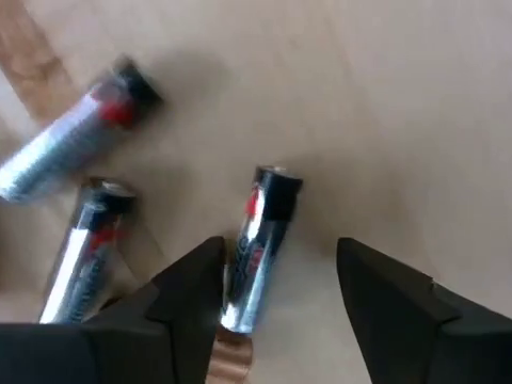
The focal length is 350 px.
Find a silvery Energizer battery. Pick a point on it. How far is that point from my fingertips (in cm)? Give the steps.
Where the fingertips would meet: at (286, 255), depth ~ 11.0 cm
Silvery Energizer battery: at (276, 187), depth ~ 9.9 cm
Ahead = object depth - fingertip depth = 9.9 - 11.0 = -1.1 cm
Right of the fingertips ~ -0.4 cm
Down from the fingertips ~ -2.1 cm
Total distance = sqrt(ahead**2 + right**2 + down**2) = sqrt((-1.1)**2 + (-0.4)**2 + (-2.1)**2) = 2.4 cm
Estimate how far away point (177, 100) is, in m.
0.109
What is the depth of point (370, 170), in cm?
12.1
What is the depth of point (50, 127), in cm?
9.7
